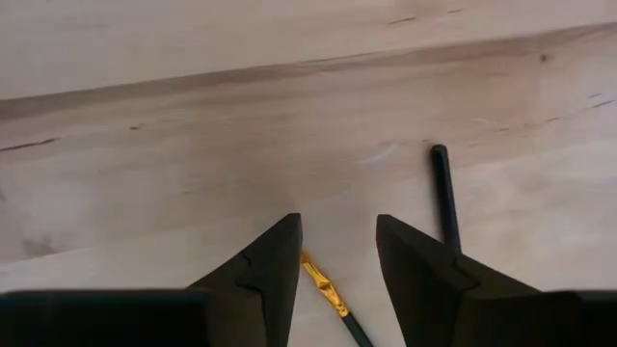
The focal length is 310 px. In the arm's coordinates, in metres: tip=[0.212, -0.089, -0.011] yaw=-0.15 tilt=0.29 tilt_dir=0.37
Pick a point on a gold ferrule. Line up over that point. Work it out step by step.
Gold ferrule: at (323, 287)
Going straight down, the gripper lands at: (339, 229)
Gap right in the picture ≈ -0.005 m
Gap up in the picture ≈ -0.022 m
Picture right, in the arm's axes = (cos(yaw), sin(yaw)) = (cos(-0.15), sin(-0.15)) = (0.989, -0.149)
Picture up, in the arm's axes = (-sin(yaw), cos(yaw)) = (0.149, 0.989)
Move = gap right * picture right + gap up * picture up = -0.005 * (0.989, -0.149) + (-0.022) * (0.149, 0.989) = (-0.008, -0.021) m
Target = tip + move = (0.212, -0.089) + (-0.008, -0.021) = (0.204, -0.110) m
Distance to move = sqrt((-0.008)^2 + (-0.021)^2) = 0.022 m
Lined up before moving (within 0.02 m)? 0.022 >= 0.02, so no
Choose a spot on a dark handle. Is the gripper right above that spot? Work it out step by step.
Dark handle: at (443, 197)
Going straight down, the gripper lands at: (339, 229)
Gap right in the picture ≈ 0.040 m
Gap up in the picture ≈ 0.010 m
Picture right, in the arm's axes = (cos(yaw), sin(yaw)) = (cos(-0.15), sin(-0.15)) = (0.989, -0.149)
Picture up, in the arm's axes = (-sin(yaw), cos(yaw)) = (0.149, 0.989)
Move = gap right * picture right + gap up * picture up = 0.040 * (0.989, -0.149) + 0.010 * (0.149, 0.989) = (0.041, 0.004) m
Target = tip + move = (0.212, -0.089) + (0.041, 0.004) = (0.253, -0.085) m
Distance to move = sqrt(0.041^2 + 0.004^2) = 0.041 m
Lined up (within 0.02 m)? 0.041 >= 0.02, so no
